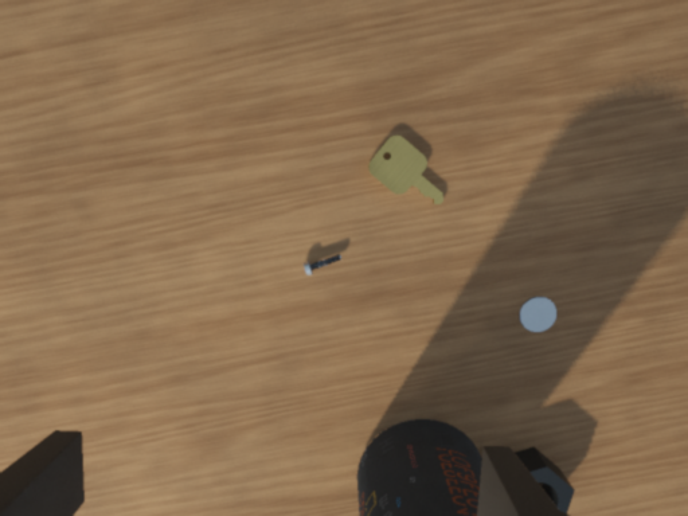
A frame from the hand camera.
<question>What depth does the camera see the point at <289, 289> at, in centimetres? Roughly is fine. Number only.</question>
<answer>29</answer>
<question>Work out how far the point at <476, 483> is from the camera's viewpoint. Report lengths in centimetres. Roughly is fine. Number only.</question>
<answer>25</answer>
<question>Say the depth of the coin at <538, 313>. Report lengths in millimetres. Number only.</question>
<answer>294</answer>
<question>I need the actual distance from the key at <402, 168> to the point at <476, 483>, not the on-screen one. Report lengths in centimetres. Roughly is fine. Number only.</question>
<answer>16</answer>
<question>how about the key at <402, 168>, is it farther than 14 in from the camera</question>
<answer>No.</answer>
